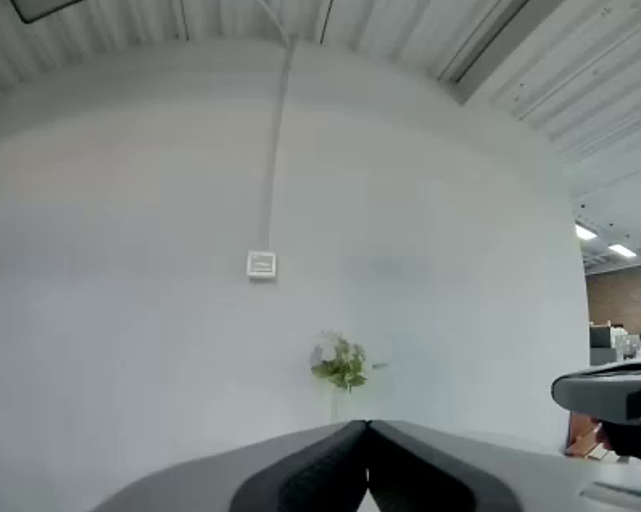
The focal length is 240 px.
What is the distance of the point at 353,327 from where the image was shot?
775mm

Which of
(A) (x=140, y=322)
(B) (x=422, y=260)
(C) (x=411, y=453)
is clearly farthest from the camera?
(B) (x=422, y=260)

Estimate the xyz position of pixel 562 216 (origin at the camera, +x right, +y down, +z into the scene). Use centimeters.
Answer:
(163.1, -36.7, 120.4)

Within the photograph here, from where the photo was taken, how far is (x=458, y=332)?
0.826 meters

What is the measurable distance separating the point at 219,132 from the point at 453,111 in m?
1.215

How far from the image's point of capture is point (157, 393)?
62.5cm

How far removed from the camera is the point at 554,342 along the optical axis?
904 millimetres

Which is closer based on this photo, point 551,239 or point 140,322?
point 140,322

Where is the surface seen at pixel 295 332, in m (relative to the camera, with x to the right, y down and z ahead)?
(-0.084, 0.238, 0.744)

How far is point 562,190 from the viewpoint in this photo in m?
1.296

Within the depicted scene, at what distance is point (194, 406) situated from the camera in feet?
2.067

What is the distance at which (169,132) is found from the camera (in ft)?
2.928

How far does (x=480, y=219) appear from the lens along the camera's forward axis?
101.2 centimetres

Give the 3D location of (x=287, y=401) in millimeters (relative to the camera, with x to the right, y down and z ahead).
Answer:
(-117, 447, 674)

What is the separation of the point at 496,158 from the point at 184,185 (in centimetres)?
154.9

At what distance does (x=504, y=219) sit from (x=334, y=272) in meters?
0.960

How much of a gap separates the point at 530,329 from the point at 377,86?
1.469m

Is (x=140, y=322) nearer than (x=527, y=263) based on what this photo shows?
Yes

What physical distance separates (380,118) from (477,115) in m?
0.752

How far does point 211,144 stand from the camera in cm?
89.9

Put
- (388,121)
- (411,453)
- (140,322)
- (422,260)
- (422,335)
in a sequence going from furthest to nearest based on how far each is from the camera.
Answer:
(388,121)
(422,260)
(422,335)
(140,322)
(411,453)

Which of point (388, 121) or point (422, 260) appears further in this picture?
point (388, 121)

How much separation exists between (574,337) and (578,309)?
0.205 meters
